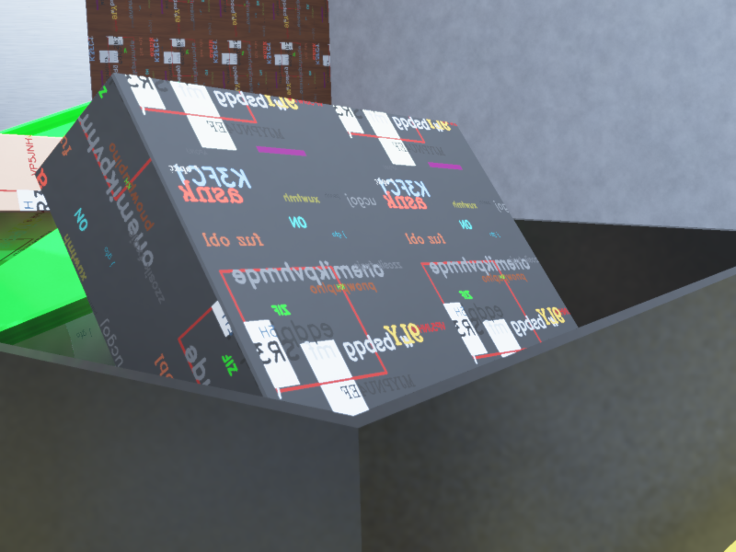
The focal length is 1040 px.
What's the 3D distance the spot at pixel 31,446 to the box seen at 291,245? A rough figure will do. Don't use digits.
Eleven centimetres.

What's the depth of the box seen at 291,245 in this frame? A rough figure will do. Don't use digits.
Thirty-eight centimetres.

Give the range difference of the spot at pixel 370,375 relative to the spot at pixel 120,458. A rough figure will do. Don't use digits.
Seven centimetres.

Guess how far the spot at pixel 31,446 is from the lens. A rough figure will do. Don't use digits.
Thirty-two centimetres.

Estimate the true distance between the spot at pixel 102,349 and the spot at pixel 120,458. A rough figure will do. Don't use digits.
Thirty-five centimetres.

Which of the two, the spot at pixel 636,396 or the spot at pixel 563,287, is further from the camera?
The spot at pixel 563,287.

Judging from the image, how far is the spot at pixel 718,247 from the spot at pixel 563,287? A rough figure will do. Don't use digits.
Ten centimetres.

In this picture, how far from the camera is the spot at pixel 102,349? A rough figure will do. Don't use digits.
Sixty-three centimetres.

